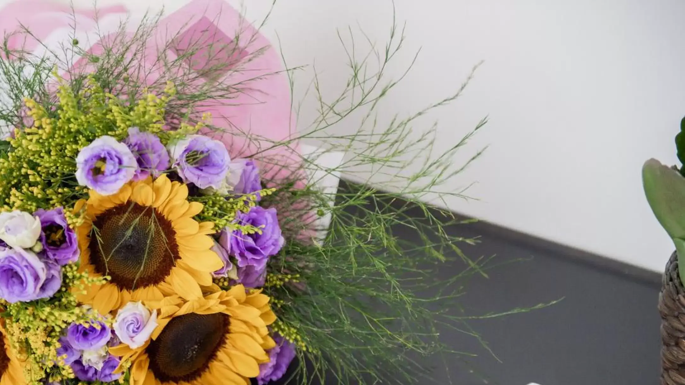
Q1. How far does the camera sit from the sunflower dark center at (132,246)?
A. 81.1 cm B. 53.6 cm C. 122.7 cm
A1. A.

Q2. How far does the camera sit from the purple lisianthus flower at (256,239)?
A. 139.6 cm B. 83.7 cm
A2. B.

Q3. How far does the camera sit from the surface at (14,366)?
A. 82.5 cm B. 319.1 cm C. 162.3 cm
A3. A.

